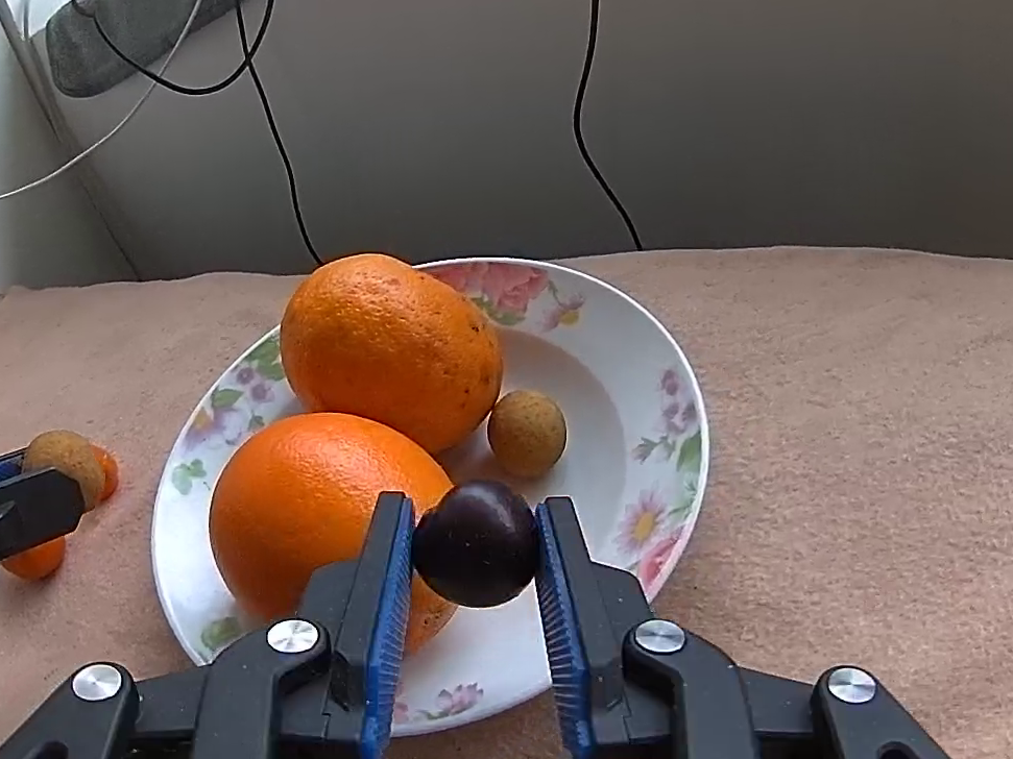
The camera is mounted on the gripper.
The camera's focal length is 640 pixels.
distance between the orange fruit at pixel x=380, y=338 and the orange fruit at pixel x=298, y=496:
0.05 metres.
